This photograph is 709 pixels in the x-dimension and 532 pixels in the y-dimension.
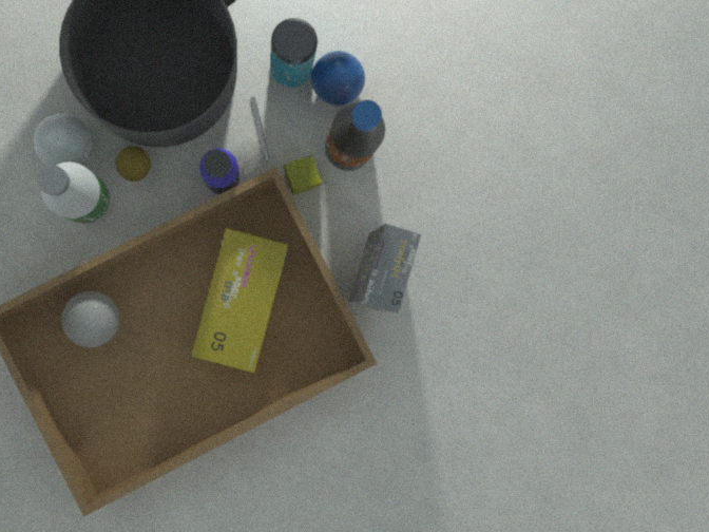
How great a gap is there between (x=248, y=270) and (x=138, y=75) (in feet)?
0.923

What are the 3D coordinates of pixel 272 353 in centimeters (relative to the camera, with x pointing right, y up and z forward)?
(-10.1, -10.8, 127.6)

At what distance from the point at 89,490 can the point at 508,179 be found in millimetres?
639

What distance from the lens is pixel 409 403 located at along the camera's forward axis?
1292mm

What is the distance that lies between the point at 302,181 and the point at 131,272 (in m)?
0.238

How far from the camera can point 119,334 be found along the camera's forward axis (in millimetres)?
1260

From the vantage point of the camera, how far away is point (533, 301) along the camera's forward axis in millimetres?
1311

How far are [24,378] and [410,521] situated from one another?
0.499 m

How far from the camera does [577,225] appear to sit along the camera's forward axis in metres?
1.319

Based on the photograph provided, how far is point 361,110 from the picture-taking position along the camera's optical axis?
1.066m

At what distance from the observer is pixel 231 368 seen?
50.04 inches

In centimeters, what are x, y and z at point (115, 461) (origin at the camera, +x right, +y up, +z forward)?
(-29.1, -23.8, 125.5)

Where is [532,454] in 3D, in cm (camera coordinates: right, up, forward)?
(22.3, -23.7, 130.4)

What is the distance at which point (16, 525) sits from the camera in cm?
124.4

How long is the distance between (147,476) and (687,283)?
0.714 m

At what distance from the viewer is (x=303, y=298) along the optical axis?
50.47 inches

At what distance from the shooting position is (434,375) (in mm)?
1296

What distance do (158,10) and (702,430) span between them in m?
0.864
